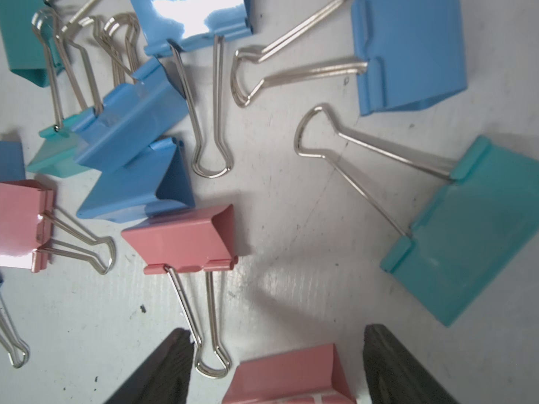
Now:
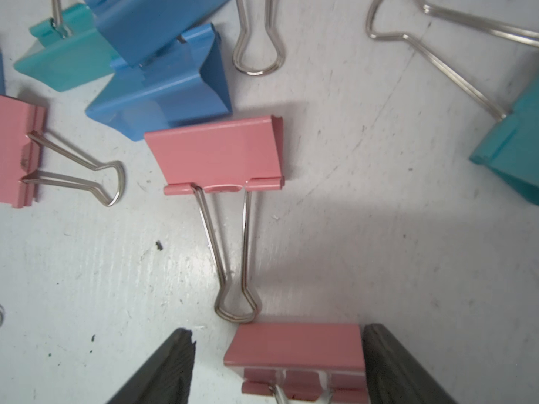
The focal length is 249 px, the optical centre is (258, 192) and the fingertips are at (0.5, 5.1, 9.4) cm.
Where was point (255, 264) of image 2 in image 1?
[222, 329]
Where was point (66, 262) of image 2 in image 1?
[74, 315]
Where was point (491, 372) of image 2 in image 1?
out of view
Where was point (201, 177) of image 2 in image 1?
[171, 259]
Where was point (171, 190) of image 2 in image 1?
[149, 271]
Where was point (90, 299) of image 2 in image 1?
[93, 346]
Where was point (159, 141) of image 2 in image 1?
[136, 236]
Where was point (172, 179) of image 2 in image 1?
[150, 261]
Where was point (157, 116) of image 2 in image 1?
[134, 212]
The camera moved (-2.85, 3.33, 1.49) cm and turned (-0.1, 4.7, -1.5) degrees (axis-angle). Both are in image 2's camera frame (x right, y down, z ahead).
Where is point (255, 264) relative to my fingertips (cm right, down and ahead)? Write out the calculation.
Match in image 1: (222, 329)
Lens distortion: small
With the camera's turn undone = (222, 329) rotated by (0.1, -4.7, 1.5) degrees = (197, 329)
Shift in y = 329 - 264 = 65 px
Pixels from centre = 329 - 192 = 137 px
Depth = (focal length × move down - pixels from centre × move ahead) / shift = (249 × 3.33 - 137 × 1.49) / 65 = (829.17 - 204.13) / 65 = 625.04 / 65 = 9.6 cm
Right of the camera ≈ -0.1 cm
Down from the camera ≈ 2.6 cm
From the fingertips = (right, down, depth) - fingertips = (-0.1, 2.6, 9.6) - (0.5, 5.1, 9.4) = (-0.6, -2.5, 0.2) cm
Between the fingers? no
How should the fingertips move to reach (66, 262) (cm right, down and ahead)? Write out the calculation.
Match in image 1: (74, 315)
Lens distortion: small, but non-square pixels can throw off triangulation
Depth ≈ 12.8 cm
Right of the camera ≈ -10.0 cm
Down from the camera ≈ 3.4 cm
From the fingertips = (right, down, depth) - fingertips = (-10.0, 3.4, 12.8) - (0.5, 5.1, 9.4) = (-10.5, -1.7, 3.4) cm
Between the fingers? no
